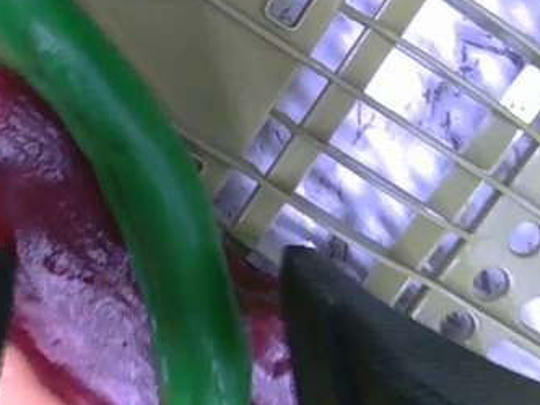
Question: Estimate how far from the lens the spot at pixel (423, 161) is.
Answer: 8 in.

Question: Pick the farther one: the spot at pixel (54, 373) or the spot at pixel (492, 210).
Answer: The spot at pixel (492, 210).

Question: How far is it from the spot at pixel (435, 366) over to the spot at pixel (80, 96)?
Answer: 3 in.

